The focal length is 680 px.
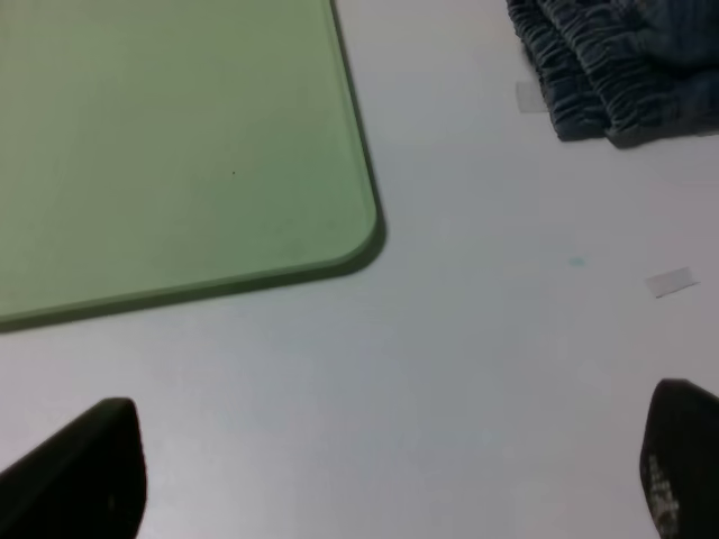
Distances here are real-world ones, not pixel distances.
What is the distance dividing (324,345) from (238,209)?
102 millimetres

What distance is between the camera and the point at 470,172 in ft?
1.364

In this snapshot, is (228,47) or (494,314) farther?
(228,47)

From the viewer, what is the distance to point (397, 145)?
429mm

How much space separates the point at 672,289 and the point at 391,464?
178mm

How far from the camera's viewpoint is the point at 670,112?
1.295 feet

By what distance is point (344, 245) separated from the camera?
390mm

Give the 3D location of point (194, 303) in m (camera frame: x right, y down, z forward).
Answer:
(-0.091, 0.020, 0.378)

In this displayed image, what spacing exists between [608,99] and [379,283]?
171 millimetres

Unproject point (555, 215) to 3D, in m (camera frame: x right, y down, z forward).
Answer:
(0.113, -0.030, 0.397)

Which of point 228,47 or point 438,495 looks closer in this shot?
point 438,495

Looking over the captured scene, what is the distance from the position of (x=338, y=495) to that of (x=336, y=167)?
0.636 feet

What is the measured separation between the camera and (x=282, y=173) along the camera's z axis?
0.417 m

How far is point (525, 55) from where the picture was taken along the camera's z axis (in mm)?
461

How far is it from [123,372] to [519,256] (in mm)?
224

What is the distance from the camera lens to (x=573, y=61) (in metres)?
0.407

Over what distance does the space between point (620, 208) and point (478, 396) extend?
145 millimetres

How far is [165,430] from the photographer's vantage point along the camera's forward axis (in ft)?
1.122

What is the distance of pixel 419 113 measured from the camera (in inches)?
17.39

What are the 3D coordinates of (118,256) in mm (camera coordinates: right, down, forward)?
(-138, -6, 392)
